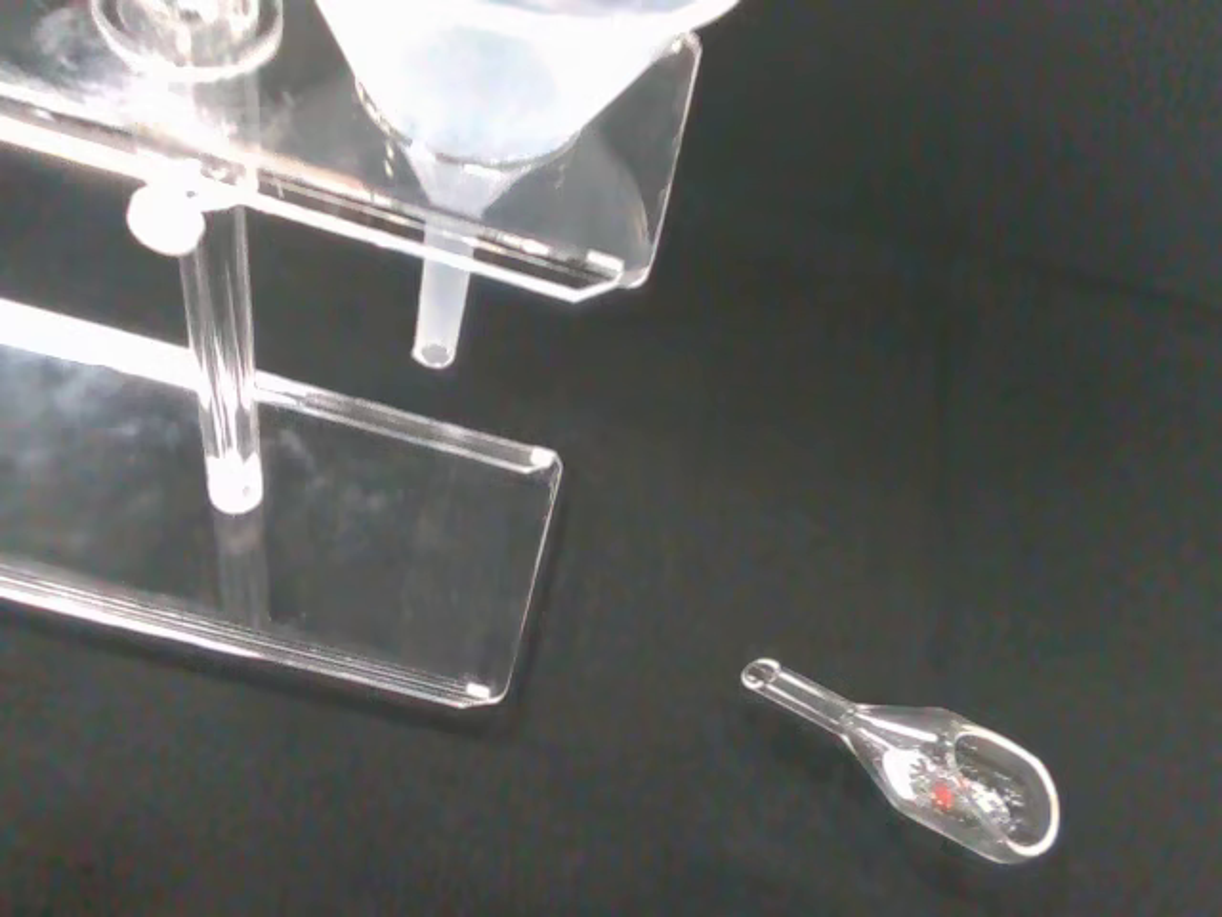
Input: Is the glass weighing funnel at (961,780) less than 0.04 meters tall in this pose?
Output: Yep
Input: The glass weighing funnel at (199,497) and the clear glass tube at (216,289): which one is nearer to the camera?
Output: Looks like the clear glass tube.
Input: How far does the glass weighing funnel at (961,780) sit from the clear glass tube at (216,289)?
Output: Roughly 0.267 meters in a straight line.
